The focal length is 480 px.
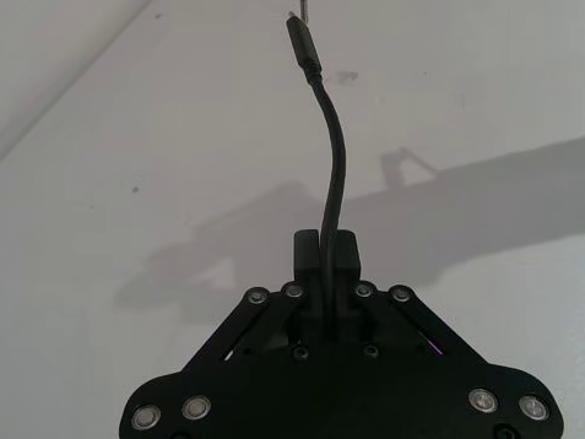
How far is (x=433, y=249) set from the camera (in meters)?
0.290

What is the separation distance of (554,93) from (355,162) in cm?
15.0

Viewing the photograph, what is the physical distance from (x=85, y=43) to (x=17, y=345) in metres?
0.387

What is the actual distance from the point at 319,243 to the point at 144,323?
0.190 meters

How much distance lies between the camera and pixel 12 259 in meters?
0.380

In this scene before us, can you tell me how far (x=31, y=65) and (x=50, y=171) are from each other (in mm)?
162

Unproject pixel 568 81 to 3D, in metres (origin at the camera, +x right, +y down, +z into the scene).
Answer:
(0.199, -0.099, 0.337)

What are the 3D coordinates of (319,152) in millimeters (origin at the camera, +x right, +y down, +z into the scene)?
(21, -51, 364)

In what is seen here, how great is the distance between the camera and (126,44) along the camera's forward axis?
0.548 meters

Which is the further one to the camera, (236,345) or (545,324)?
(545,324)

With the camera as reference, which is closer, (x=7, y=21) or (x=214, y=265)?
(x=214, y=265)

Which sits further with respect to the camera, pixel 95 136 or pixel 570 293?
pixel 95 136

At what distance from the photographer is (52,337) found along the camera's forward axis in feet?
1.079

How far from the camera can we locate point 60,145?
18.16 inches

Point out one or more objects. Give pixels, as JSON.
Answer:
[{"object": "plug", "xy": [303, 44]}]

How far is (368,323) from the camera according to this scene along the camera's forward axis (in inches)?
5.90

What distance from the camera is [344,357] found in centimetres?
12.1

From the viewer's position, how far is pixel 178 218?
36.3 centimetres
